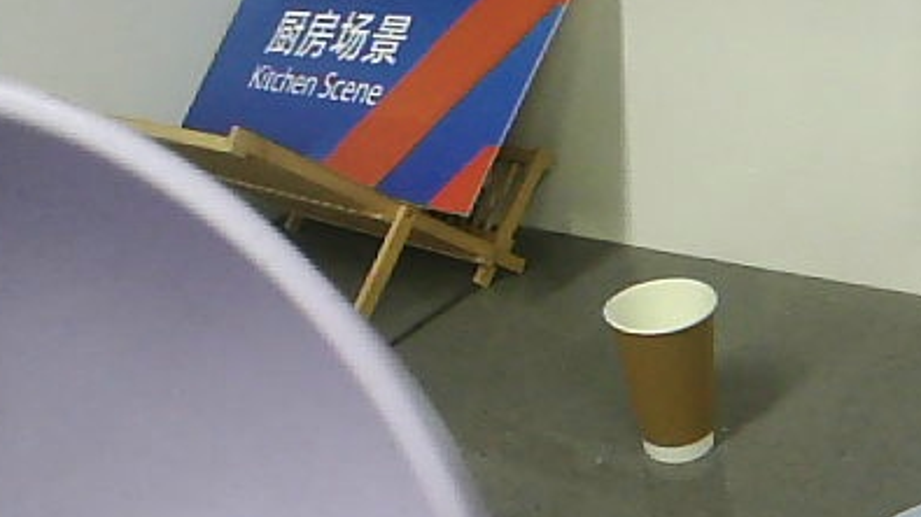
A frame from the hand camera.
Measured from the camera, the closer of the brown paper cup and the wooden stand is the brown paper cup.
